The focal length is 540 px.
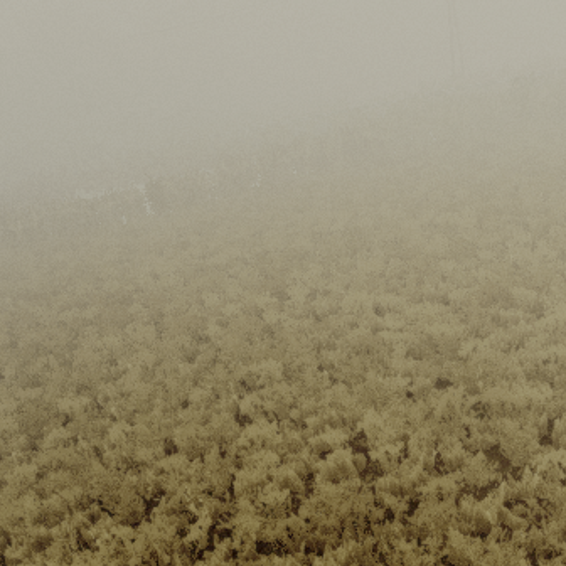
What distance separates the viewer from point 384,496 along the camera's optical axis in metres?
6.10

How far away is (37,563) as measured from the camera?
6246 mm

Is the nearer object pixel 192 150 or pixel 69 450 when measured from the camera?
pixel 69 450

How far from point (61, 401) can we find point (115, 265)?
9.86 meters

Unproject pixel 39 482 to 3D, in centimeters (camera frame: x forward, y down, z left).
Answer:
(784, 297, 358)

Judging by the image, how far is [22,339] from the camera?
13354 mm

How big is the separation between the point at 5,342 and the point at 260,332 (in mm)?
7004

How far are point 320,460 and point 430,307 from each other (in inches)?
165

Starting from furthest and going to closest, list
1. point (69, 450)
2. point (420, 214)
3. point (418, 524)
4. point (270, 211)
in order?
point (270, 211) → point (420, 214) → point (69, 450) → point (418, 524)

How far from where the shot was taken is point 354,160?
27534mm

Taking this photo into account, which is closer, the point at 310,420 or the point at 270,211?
the point at 310,420

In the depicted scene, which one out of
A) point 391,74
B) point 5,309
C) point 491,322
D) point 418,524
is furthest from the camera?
point 391,74

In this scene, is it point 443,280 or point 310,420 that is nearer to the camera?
point 310,420

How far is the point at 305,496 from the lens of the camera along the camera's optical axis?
22.6ft

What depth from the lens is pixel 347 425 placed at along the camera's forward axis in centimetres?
794

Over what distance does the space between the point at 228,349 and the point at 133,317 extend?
4089 millimetres

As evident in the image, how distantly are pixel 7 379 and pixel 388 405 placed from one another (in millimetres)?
8861

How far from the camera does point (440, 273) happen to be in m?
11.6

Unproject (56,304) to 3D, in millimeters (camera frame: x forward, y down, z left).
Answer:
(15562, 666, 6373)

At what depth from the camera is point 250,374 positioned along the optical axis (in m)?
9.54
